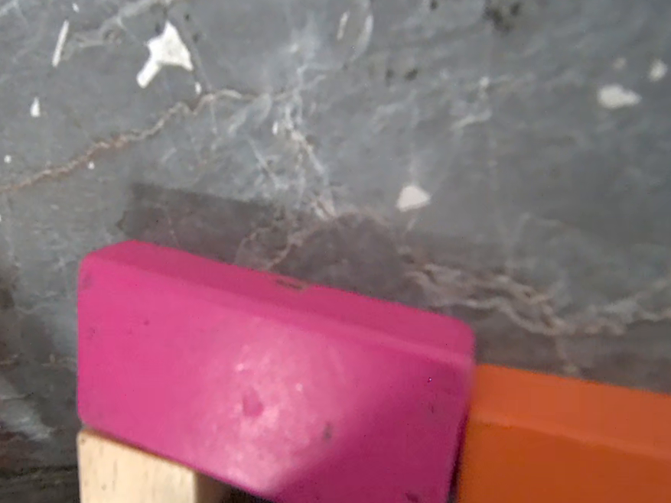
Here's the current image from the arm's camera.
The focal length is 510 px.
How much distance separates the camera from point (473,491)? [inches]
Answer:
Roughly 2.7 in.
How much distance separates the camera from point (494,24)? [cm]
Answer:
Maybe 7.1 cm.
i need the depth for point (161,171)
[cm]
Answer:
That's 8.9 cm.
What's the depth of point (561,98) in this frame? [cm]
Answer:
It's 7.2 cm away.
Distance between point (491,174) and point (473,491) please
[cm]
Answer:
Just about 3.9 cm.
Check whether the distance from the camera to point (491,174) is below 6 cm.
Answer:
No
